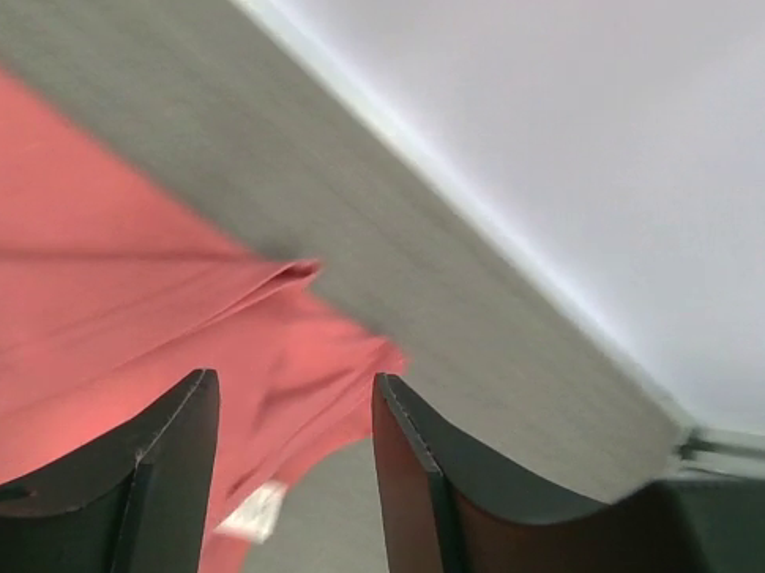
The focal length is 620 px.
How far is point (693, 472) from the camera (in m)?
0.450
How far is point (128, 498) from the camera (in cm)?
7.6
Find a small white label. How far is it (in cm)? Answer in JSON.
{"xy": [254, 521], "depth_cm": 29.8}
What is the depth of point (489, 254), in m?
0.365
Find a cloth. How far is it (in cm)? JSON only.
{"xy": [5, 292], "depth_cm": 25.5}
